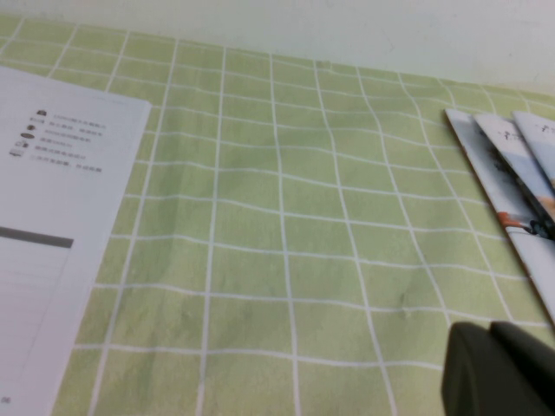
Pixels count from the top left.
nearest pick (point 19,311, point 62,54) = point 19,311
estimated depth of point 364,304 = 328 millimeters
point 474,308 observed depth = 348 millimeters
camera range gap point 470,48 over point 218,152 = 211 millimeters
